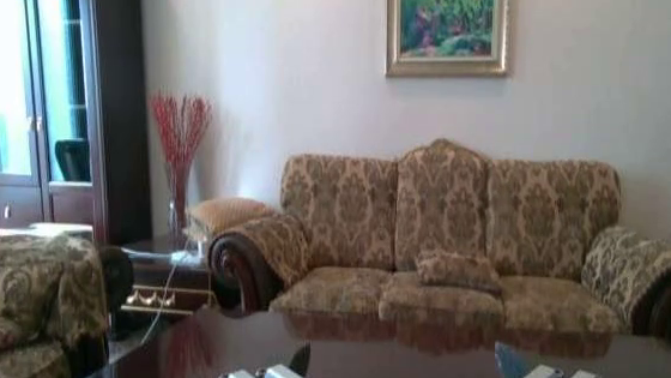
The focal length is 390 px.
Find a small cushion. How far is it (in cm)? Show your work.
Pixel: (440, 268)
Edges: (417, 265), (497, 276)
Span in the image = √((497 − 417)² + (276 − 265)²) = 81 px
Actual span ≈ 39.5 cm
Depth = focal length × actual span ÷ span in the image = 390 × 39.5 ÷ 81 = 190.2 cm
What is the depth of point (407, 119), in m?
2.66
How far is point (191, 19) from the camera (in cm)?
277.4
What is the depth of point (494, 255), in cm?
229.3
